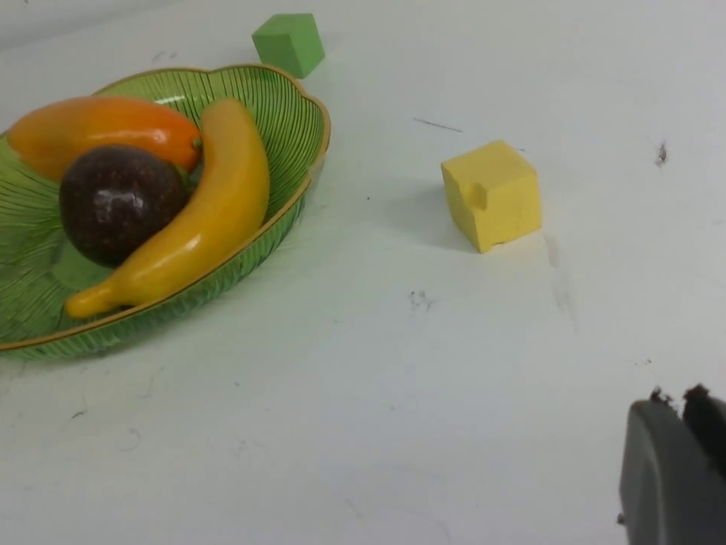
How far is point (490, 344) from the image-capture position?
28.5 centimetres

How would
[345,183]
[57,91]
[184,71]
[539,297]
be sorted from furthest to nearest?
[57,91] → [184,71] → [345,183] → [539,297]

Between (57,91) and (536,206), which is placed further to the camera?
(57,91)

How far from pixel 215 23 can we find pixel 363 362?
1.507ft

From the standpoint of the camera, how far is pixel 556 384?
0.860 feet

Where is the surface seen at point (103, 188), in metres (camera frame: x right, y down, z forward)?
(-0.127, -0.041, 0.348)

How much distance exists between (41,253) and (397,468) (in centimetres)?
27.3

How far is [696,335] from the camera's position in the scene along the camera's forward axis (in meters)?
0.261

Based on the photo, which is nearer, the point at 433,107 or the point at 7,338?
the point at 7,338

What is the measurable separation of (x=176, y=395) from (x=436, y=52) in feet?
1.028

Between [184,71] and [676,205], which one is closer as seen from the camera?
[676,205]

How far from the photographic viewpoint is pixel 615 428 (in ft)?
0.793

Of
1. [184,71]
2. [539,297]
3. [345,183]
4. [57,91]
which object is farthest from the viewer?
[57,91]

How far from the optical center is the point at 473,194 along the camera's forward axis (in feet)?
1.035

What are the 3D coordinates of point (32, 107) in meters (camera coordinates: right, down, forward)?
(-0.276, -0.139, 0.601)

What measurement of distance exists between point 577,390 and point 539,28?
0.317m

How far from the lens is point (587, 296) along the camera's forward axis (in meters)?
0.291

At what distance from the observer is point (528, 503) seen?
23.0 cm

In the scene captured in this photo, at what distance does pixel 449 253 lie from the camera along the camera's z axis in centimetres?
33.4

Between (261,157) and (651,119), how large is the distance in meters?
0.216

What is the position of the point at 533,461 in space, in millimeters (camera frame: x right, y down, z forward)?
(61, 67, 241)

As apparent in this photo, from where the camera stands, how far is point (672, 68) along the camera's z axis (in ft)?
1.328

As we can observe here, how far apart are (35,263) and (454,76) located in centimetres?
28.6
